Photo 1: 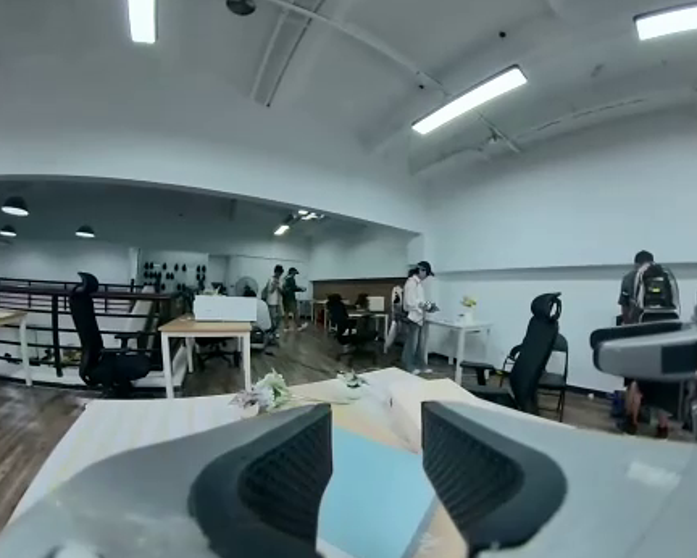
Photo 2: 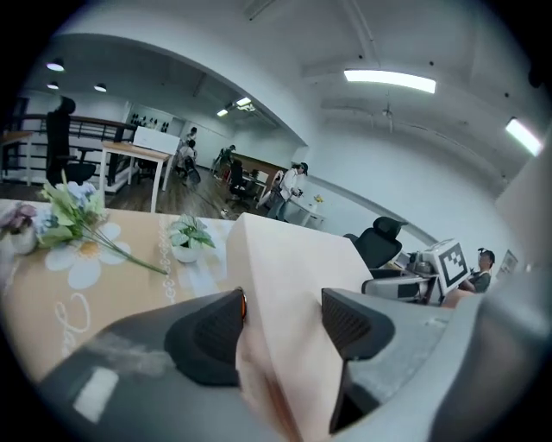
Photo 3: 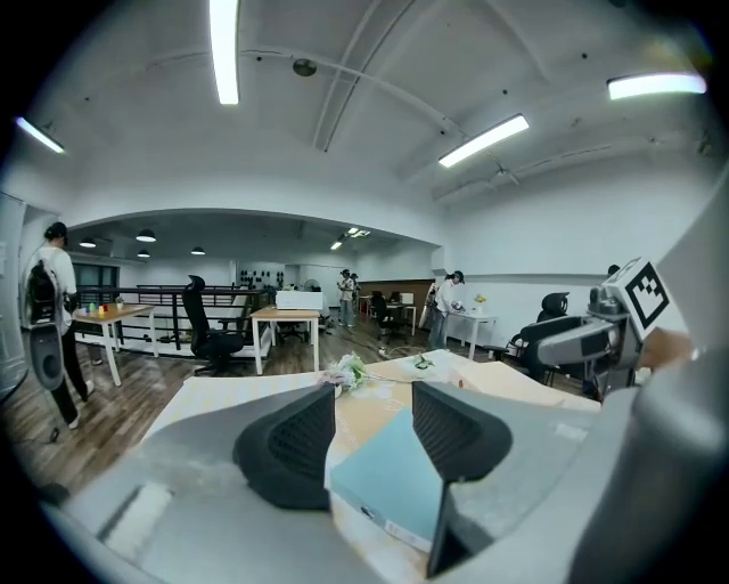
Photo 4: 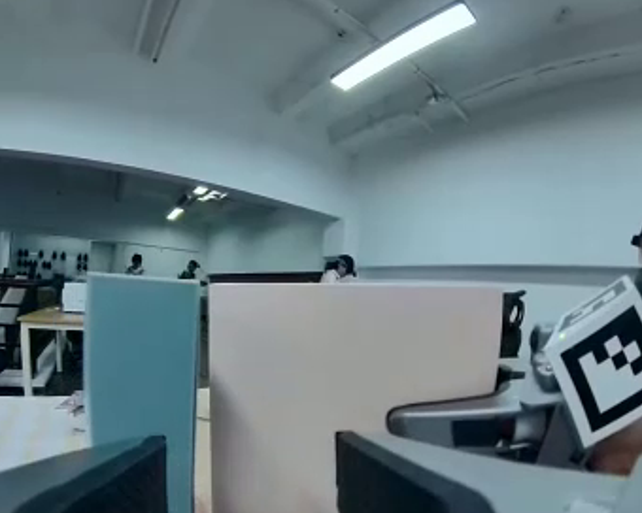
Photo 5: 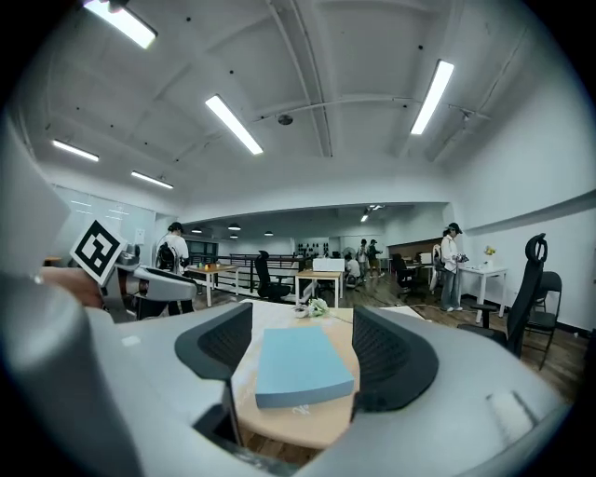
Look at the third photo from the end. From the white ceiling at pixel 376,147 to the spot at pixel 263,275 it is four hundred ninety-nine centimetres.
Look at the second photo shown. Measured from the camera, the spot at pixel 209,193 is two hundred ninety-six centimetres away.
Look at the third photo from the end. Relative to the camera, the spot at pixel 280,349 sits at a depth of two hundred sixty-two centimetres.
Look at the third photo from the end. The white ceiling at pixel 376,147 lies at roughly two hundred thirty centimetres from the camera.
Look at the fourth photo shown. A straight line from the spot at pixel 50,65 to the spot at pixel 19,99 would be forty-four centimetres long.
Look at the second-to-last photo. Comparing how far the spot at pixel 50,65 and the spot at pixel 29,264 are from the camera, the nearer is the spot at pixel 50,65.
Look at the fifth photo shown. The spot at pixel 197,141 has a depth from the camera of two hundred fifty-four centimetres.
